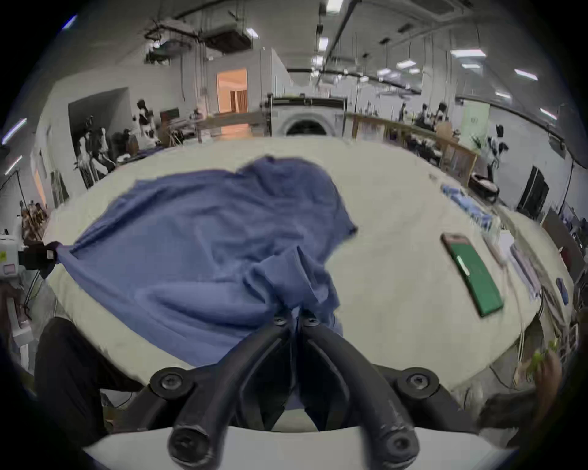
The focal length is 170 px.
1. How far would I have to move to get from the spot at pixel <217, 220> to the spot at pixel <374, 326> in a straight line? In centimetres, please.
24.8 centimetres.
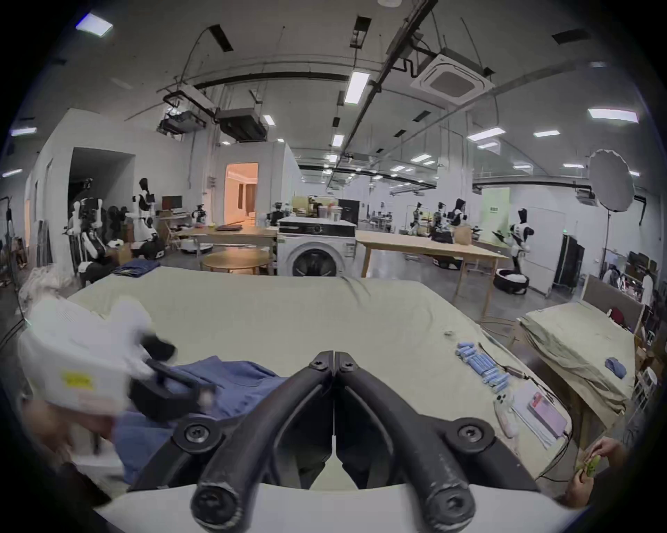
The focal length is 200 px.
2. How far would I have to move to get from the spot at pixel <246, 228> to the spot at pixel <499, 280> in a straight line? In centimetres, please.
409.9 centimetres.
